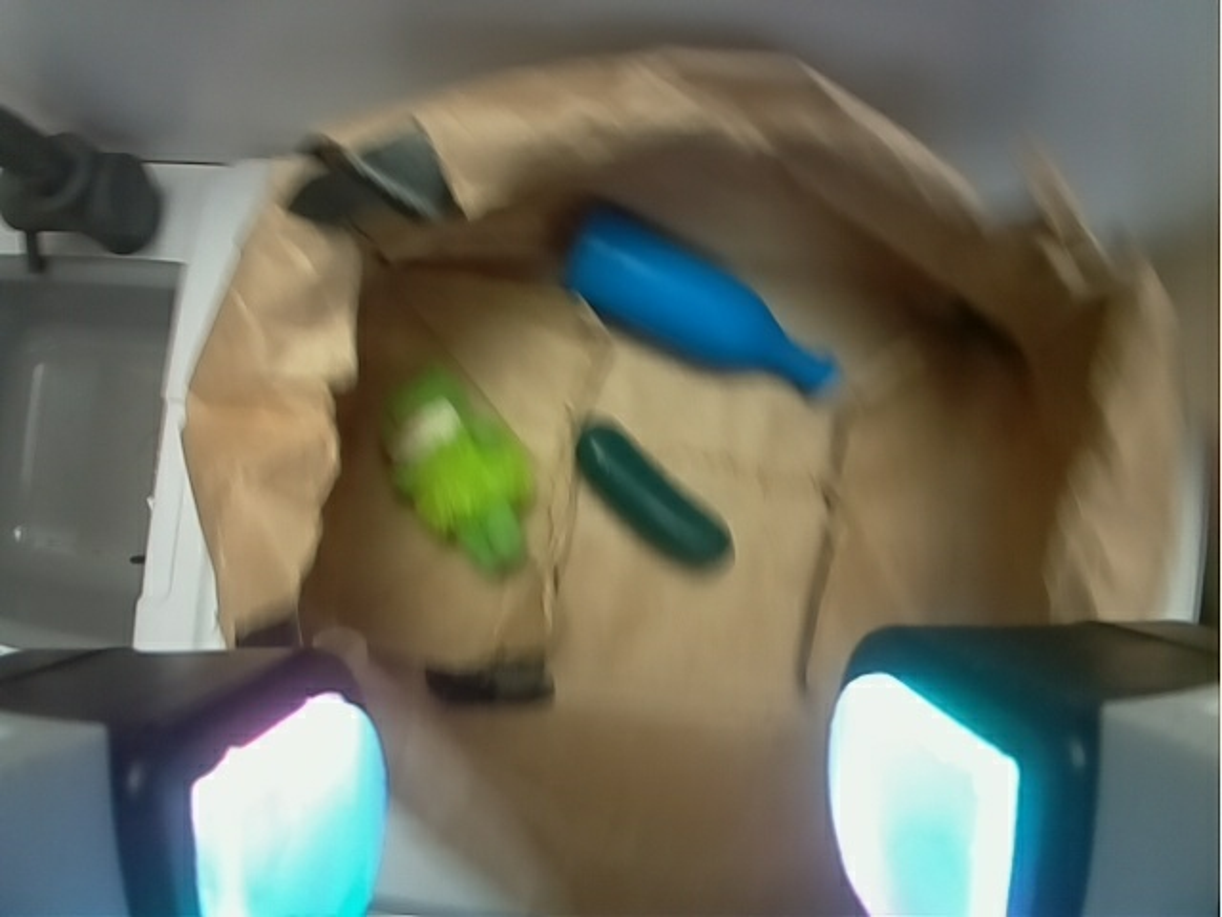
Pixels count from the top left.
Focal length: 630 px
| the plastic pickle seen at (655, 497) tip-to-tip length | 0.07 metres. |
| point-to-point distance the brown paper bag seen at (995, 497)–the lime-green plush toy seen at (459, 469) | 0.21 metres. |
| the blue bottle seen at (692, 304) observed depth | 0.24 metres. |
